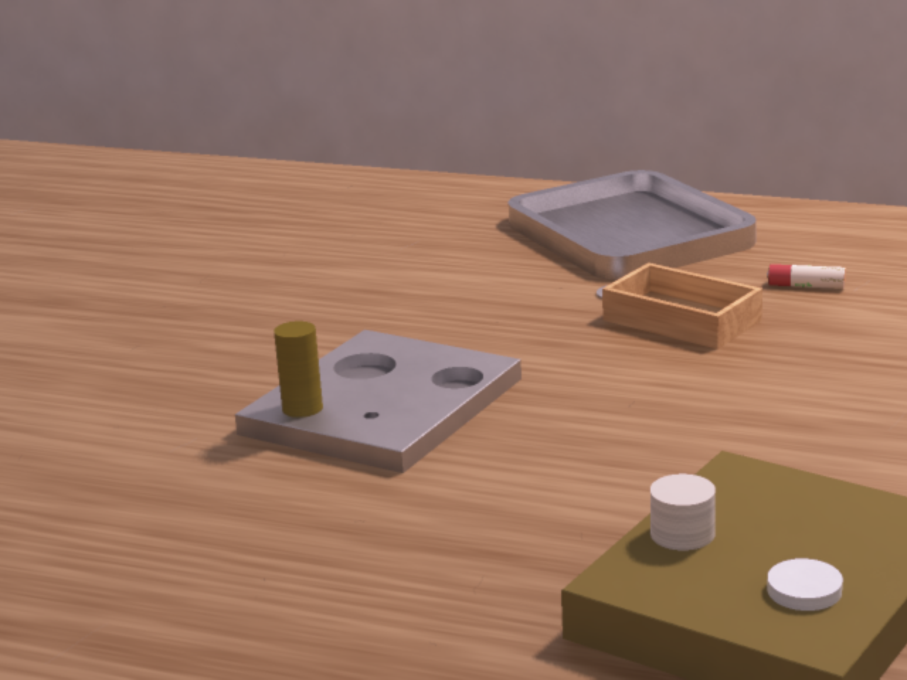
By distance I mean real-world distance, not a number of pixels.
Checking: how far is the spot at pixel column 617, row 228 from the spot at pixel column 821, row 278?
roughly 18.0 cm

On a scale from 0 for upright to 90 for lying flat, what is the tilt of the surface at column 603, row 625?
roughly 0°

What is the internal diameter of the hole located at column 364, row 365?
roughly 3.7 cm

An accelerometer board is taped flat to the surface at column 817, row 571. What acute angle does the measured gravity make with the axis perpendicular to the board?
roughly 0°

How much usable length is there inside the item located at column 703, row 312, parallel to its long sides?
roughly 7.9 cm

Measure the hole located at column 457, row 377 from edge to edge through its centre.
roughly 3.1 cm

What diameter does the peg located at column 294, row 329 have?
roughly 2.3 cm

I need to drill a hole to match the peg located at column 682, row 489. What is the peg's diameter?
roughly 3.0 cm

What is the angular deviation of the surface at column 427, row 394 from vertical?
roughly 90°

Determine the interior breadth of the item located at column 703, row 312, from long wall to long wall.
roughly 4.7 cm

